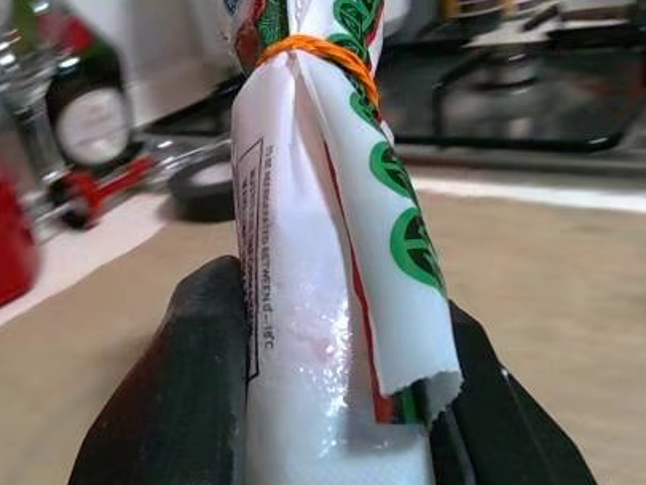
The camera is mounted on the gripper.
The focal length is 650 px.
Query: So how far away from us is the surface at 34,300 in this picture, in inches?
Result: 12.5
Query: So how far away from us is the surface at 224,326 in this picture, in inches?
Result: 2.8
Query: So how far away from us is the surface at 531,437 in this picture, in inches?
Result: 2.6
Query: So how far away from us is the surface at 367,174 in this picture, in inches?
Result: 2.9
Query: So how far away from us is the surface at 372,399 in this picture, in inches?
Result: 2.6
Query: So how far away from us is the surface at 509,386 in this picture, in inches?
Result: 2.8
